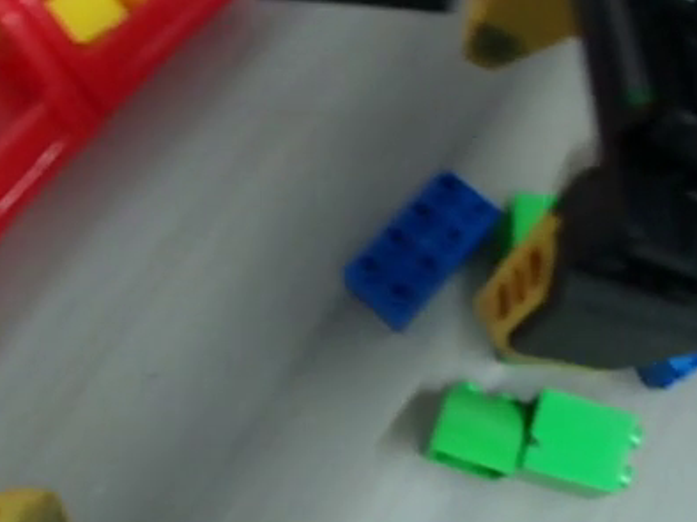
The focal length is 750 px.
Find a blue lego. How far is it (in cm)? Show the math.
Pixel: (425, 245)
Edges: (368, 305), (473, 190)
Apparent size = √((473 - 368)² + (305 - 190)²) = 156 px
Physical size ≈ 6.6 cm
Distance = focal length × physical size / apparent size = 750 × 6.6 / 156 = 31.7 cm
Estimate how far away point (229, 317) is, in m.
0.30
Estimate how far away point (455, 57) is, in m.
0.37
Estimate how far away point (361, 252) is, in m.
0.30
